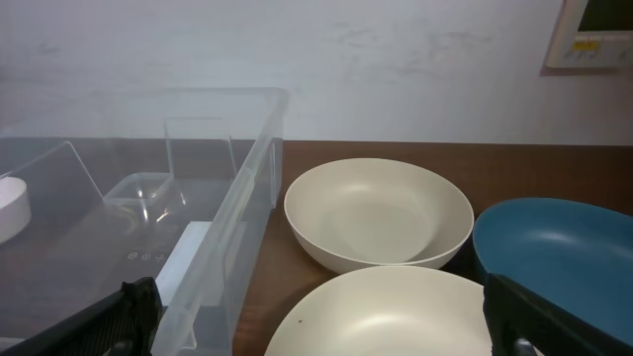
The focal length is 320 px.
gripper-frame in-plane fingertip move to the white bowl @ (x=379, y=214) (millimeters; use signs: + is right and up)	(+82, -142)
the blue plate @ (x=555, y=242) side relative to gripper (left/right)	right
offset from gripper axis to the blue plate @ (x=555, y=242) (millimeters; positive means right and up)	(+259, -135)
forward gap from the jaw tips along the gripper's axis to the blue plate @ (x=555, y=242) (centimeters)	21.2
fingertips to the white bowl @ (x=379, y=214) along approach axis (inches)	11.1
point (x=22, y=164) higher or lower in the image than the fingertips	higher
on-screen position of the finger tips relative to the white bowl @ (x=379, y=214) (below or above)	below
